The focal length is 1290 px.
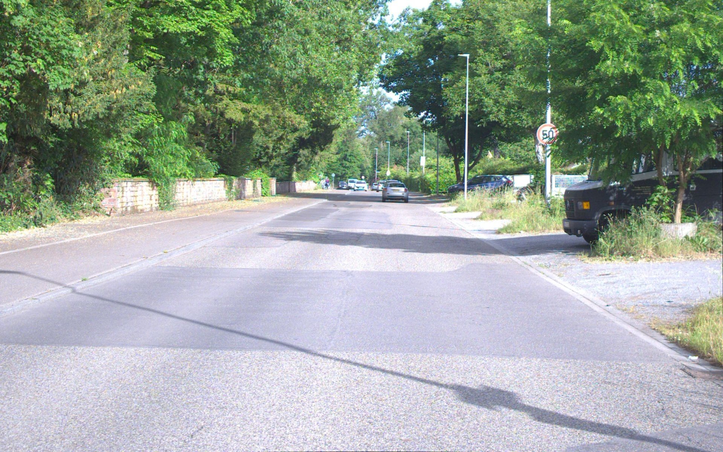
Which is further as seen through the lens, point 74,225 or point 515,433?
point 74,225

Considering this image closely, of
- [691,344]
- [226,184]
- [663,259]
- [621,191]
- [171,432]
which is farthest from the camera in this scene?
[226,184]

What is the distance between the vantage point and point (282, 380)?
30.8 ft

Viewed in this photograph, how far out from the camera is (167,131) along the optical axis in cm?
4524

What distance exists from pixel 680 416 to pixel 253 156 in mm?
70617

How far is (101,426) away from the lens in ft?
24.8

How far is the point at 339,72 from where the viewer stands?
6037 centimetres

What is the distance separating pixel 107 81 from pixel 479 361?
2063 cm

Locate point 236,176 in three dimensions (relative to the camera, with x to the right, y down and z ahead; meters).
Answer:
(-6.60, -2.41, 69.53)

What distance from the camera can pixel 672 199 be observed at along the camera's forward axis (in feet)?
77.7

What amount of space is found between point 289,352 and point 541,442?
12.4 ft

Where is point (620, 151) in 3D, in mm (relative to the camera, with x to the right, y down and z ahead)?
(4806, -1273, 23703)

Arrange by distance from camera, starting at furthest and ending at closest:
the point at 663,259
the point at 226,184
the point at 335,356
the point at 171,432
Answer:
the point at 226,184 > the point at 663,259 > the point at 335,356 > the point at 171,432

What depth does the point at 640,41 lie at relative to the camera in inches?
846

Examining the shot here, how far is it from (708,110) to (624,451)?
1465 centimetres

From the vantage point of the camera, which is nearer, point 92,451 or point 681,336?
point 92,451

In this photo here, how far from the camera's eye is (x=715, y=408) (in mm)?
8655

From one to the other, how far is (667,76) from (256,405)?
1420 centimetres

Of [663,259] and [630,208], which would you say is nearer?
[663,259]

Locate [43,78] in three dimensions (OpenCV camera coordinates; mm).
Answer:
(-6334, -2850, 25863)

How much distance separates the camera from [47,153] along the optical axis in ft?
108

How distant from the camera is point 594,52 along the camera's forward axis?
22.7 m

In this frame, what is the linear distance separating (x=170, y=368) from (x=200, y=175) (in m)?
46.5
